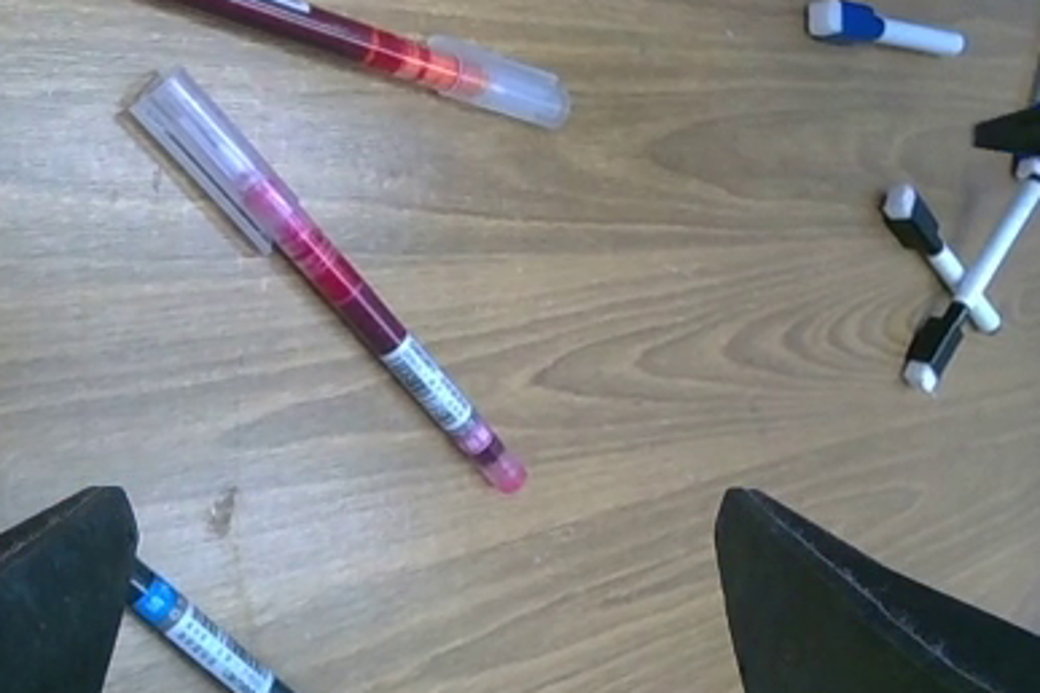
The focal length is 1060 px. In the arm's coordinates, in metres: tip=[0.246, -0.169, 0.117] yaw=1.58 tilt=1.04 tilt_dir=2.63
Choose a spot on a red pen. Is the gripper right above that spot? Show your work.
Red pen: pixel (181, 119)
Where the gripper would land: (129, 458)
Gap right in the picture ≈ 0.008 m
Gap up in the picture ≈ 0.072 m
Picture right, in the arm's axes = (cos(yaw), sin(yaw)) = (cos(1.58), sin(1.58)) = (-0.009, 1.000)
Picture up, in the arm's axes = (-sin(yaw), cos(yaw)) = (-1.000, -0.009)
Move = gap right · picture right + gap up · picture up = 0.008 · (-0.009, 1.000) + 0.072 · (-1.000, -0.009) = (-0.072, 0.007) m
Goal = tip + move = (0.246, -0.169) + (-0.072, 0.007) = (0.174, -0.162) m
Distance to move = √((-0.072)² + 0.007²) = 0.072 m
Lined up (within 0.02 m)? 0.072 ≥ 0.02, so no
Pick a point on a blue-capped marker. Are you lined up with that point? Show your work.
Blue-capped marker: pixel (839, 20)
Where the gripper would land: (129, 458)
Gap right in the picture ≈ 0.256 m
Gap up in the picture ≈ 0.141 m
Picture right, in the arm's axes = (cos(yaw), sin(yaw)) = (cos(1.58), sin(1.58)) = (-0.009, 1.000)
Picture up, in the arm's axes = (-sin(yaw), cos(yaw)) = (-1.000, -0.009)
Move = gap right · picture right + gap up · picture up = 0.256 · (-0.009, 1.000) + 0.141 · (-1.000, -0.009) = (-0.143, 0.255) m
Goal = tip + move = (0.246, -0.169) + (-0.143, 0.255) = (0.103, 0.086) m
Distance to move = √((-0.143)² + 0.255²) = 0.292 m
Lined up (within 0.02 m)? 0.292 ≥ 0.02, so no
